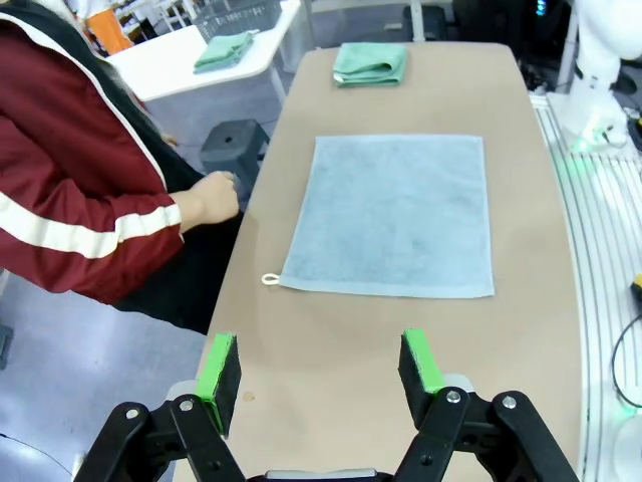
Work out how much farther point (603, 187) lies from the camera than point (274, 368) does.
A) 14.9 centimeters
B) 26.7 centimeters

A

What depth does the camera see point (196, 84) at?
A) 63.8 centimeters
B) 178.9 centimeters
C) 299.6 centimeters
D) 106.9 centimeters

D

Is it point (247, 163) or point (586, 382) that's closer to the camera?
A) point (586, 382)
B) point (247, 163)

A

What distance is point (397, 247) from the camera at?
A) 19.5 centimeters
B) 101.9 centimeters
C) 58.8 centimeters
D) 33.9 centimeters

C

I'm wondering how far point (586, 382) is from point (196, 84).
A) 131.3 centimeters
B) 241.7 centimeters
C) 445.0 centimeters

A

